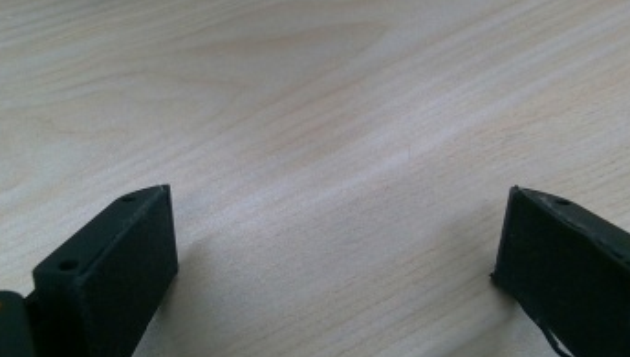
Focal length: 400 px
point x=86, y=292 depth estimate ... 5.9 centimetres
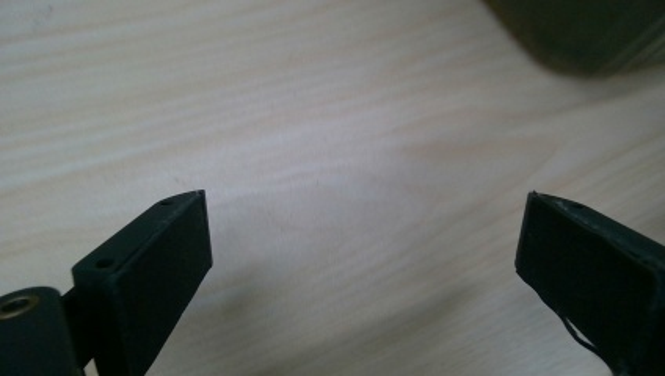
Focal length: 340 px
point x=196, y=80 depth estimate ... 14.7 centimetres
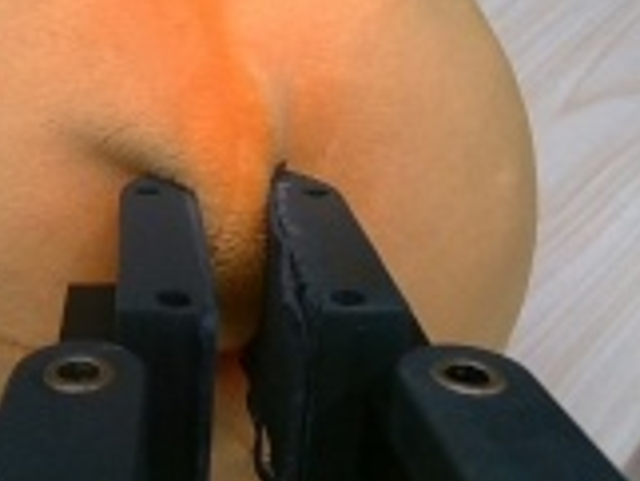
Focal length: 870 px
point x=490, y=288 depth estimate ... 13.9 centimetres
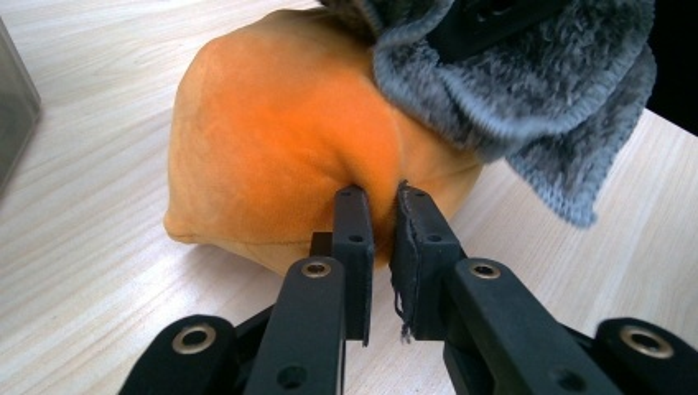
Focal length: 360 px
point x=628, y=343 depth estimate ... 5.5 centimetres
